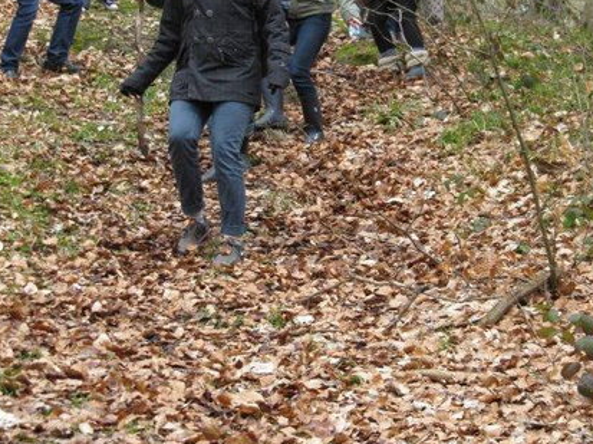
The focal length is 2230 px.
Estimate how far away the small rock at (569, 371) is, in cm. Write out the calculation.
Edges: (560, 370), (579, 370)
Real span: about 7.3 cm
Span in pixels = 579 - 560 = 19 px
Distance = focal length * real span / span in pixels = 2230 * 7.3 / 19 = 856.8 cm
